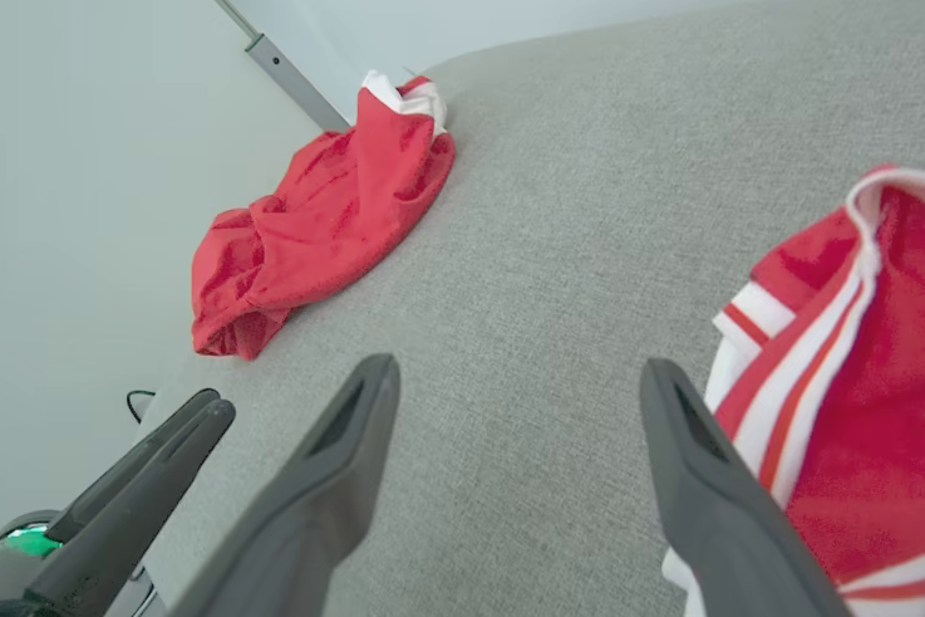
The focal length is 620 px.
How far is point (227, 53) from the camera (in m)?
1.066
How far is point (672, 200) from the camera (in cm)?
28.0
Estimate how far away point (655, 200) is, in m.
0.286
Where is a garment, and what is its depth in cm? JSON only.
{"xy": [285, 250], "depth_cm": 39.1}
